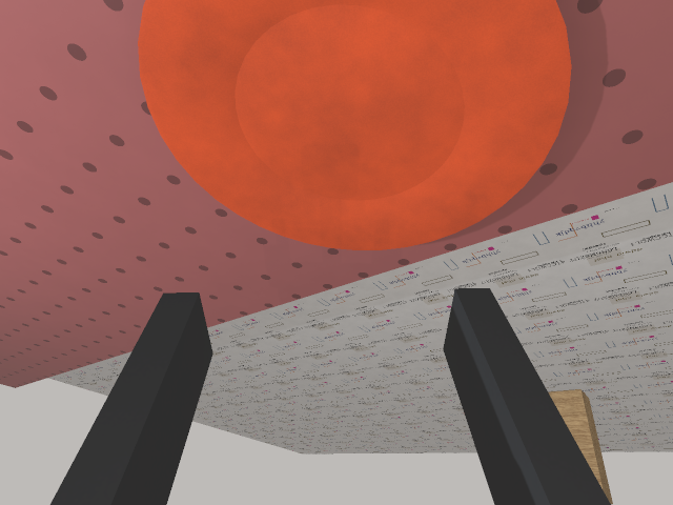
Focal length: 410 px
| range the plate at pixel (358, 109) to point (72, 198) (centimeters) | 29.4 |
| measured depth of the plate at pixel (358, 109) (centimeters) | 26.5 |
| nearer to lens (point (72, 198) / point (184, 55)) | point (184, 55) |
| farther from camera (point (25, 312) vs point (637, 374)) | point (637, 374) |
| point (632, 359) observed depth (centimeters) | 203.7 |
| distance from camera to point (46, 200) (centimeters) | 39.4 |
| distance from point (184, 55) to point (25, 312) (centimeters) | 61.8 |
